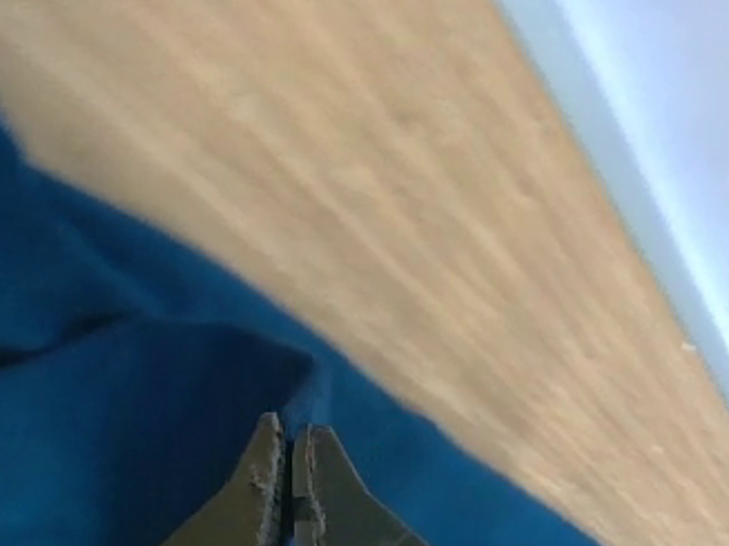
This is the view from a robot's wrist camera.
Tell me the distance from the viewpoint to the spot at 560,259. I'd estimate 0.347 meters.
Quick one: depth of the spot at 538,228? Somewhere near 0.330 meters.
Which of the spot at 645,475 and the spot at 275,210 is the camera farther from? The spot at 645,475 is the more distant one.
